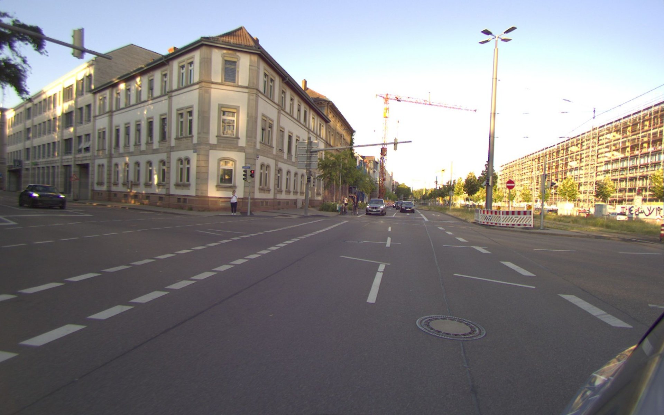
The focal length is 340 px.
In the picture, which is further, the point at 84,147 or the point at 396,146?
the point at 84,147

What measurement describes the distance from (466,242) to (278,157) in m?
22.3

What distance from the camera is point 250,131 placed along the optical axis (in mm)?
26509

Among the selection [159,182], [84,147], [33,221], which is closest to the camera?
[33,221]

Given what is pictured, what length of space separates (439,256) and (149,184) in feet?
96.9

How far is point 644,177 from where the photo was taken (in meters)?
65.4

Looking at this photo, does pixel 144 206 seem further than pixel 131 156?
No

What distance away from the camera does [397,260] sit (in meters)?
8.28

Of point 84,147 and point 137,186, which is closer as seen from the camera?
point 137,186

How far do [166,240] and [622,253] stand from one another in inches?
539

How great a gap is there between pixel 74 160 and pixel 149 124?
65.6 feet

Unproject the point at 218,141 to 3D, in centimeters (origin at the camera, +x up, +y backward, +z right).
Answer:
(447, -2590, -821)

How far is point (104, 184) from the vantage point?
37.7 metres

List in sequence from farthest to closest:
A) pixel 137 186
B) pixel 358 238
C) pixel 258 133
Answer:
pixel 137 186 → pixel 258 133 → pixel 358 238

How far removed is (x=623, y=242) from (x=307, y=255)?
13436 millimetres

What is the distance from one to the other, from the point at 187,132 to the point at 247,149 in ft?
16.9

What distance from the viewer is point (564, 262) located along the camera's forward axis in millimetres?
8420

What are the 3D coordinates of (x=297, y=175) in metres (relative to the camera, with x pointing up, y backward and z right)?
(2.96, -38.17, -3.38)

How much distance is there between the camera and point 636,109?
6620cm

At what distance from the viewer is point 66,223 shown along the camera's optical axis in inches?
526

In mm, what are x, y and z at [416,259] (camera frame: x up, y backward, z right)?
(-1316, -8441, 2193)

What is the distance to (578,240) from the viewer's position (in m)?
14.1

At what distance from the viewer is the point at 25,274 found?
19.7 ft
